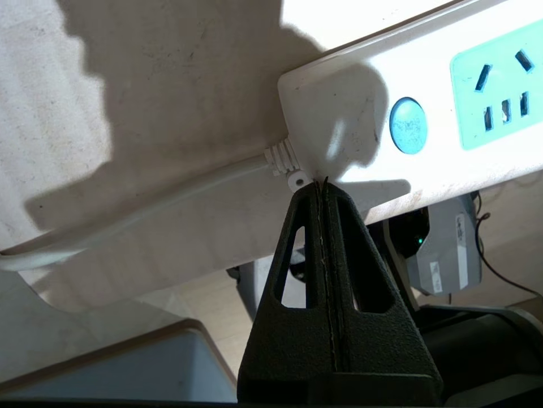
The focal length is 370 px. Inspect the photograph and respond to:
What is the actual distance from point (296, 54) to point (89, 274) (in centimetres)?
12.8

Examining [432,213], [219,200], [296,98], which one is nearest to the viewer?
[296,98]

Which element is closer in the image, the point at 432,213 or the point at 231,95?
the point at 231,95

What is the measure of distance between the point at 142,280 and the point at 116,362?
1.085 metres

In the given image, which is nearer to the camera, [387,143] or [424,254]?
[387,143]

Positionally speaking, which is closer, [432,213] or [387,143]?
[387,143]

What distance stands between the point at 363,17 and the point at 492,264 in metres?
1.252

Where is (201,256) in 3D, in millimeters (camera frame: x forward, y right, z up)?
(170, -32, -24)

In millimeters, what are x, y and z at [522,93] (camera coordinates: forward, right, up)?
(120, 85, 38)

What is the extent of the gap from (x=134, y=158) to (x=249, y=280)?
2.257 ft

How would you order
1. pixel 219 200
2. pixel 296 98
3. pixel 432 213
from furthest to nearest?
1. pixel 432 213
2. pixel 219 200
3. pixel 296 98

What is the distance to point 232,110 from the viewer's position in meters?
0.141

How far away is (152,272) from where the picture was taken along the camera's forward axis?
0.560 feet

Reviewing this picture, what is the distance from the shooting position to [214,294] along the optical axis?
43.40 inches

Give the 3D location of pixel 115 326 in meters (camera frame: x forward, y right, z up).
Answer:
(1.111, -0.469, -0.368)

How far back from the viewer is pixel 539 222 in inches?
42.93

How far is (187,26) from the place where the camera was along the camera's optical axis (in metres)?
0.126

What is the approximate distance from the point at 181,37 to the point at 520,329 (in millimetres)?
390

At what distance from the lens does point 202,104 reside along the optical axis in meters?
0.138

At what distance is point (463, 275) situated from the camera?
83.9 centimetres

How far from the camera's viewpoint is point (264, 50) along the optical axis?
0.133 meters

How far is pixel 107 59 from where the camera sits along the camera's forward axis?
12.8cm

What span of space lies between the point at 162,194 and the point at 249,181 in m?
0.036
